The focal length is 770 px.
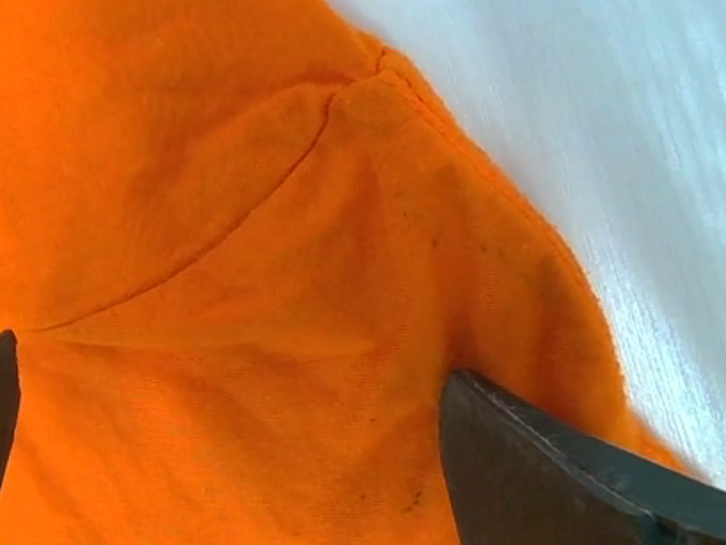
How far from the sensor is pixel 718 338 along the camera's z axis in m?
0.15

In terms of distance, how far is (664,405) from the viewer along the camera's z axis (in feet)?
0.51

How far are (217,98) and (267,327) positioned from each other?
4.5 centimetres

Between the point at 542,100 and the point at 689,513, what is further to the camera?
the point at 542,100

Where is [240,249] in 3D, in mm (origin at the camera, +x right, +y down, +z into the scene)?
(-24, -4, 148)

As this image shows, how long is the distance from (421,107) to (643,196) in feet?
0.14

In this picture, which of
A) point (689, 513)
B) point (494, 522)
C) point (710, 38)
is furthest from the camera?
point (710, 38)

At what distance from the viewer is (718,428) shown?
0.15 m

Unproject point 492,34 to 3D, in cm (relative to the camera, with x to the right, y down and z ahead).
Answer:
(2.2, -4.3, 14.5)

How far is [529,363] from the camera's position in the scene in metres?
0.15

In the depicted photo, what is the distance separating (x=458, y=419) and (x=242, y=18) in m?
0.08

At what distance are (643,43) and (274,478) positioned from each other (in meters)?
0.11

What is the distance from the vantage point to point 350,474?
15.5cm

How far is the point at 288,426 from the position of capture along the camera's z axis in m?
0.15

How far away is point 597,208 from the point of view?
0.490 feet

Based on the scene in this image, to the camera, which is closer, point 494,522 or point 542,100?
point 494,522

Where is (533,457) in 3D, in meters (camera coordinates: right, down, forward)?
(0.022, 0.025, 0.106)

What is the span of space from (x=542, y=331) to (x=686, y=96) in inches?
1.85

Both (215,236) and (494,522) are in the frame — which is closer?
(494,522)

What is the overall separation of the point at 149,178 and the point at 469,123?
0.202 feet

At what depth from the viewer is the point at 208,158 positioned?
145 millimetres

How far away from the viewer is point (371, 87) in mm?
139

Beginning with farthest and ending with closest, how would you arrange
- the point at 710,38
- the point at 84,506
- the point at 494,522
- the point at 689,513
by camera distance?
1. the point at 84,506
2. the point at 710,38
3. the point at 494,522
4. the point at 689,513
